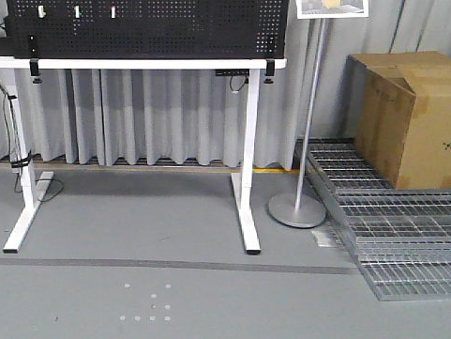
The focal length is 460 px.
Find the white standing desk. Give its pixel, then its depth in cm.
(30, 184), 222.9 cm
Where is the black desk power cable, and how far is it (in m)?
(22, 158), 2.150 m
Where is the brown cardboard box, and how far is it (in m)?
(410, 112), 1.934 m
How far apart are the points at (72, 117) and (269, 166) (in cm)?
115.3
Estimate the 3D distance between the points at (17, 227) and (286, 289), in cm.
124.2
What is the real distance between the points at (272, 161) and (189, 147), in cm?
48.1
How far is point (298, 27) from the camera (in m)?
2.298
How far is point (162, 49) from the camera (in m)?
1.632
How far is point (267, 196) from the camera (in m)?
2.444
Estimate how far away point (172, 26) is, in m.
1.661
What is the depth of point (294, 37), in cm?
236.1
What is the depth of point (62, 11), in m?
1.606
